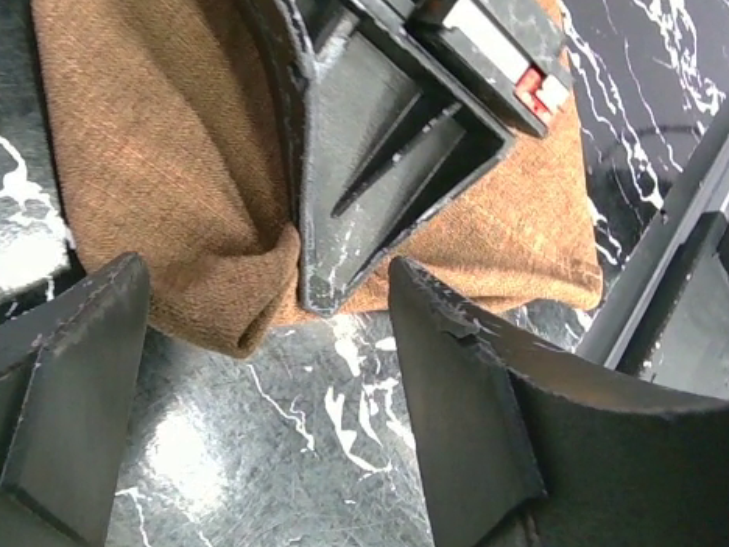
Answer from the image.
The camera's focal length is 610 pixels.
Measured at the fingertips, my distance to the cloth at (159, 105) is 66 millimeters.
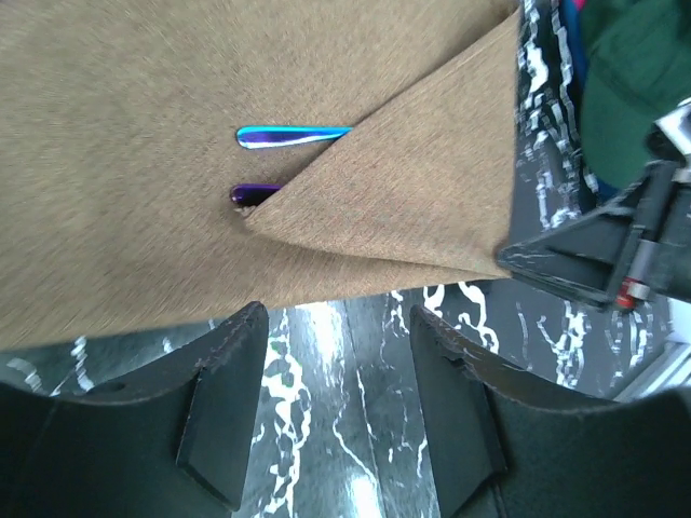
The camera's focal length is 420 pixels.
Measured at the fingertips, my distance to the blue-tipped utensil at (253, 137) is 124 millimeters.
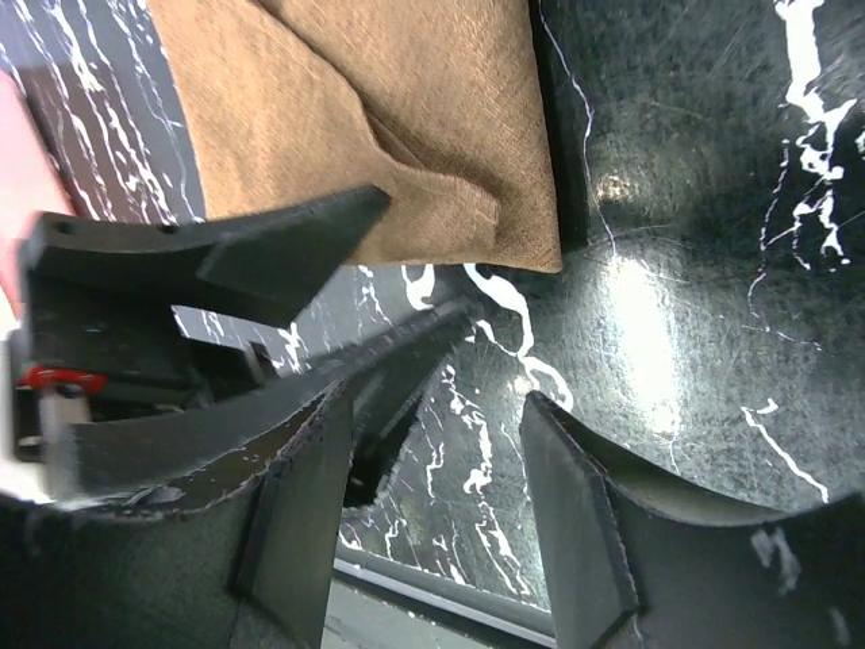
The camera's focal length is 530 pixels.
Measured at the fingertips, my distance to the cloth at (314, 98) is 155 millimeters.
